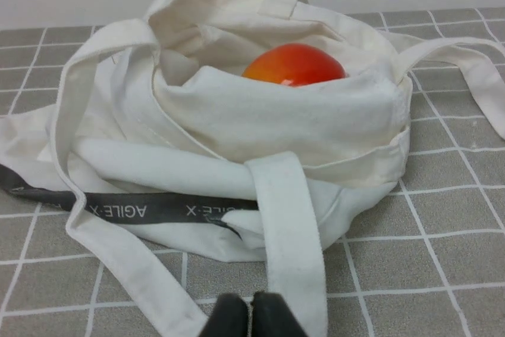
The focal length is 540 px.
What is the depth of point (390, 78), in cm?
36.0
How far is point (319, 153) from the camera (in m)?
0.314
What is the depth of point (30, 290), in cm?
29.5
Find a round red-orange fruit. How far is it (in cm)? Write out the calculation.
Location: (294, 65)
Edge pixels: (243, 72), (334, 59)
Size in the image = sqrt((334 - 243)^2 + (72 - 59)^2) = 92 px
Real size: about 5.8 cm
Distance from the camera = focal length * real size / size in the image = 540 * 5.8 / 92 = 34.0 cm
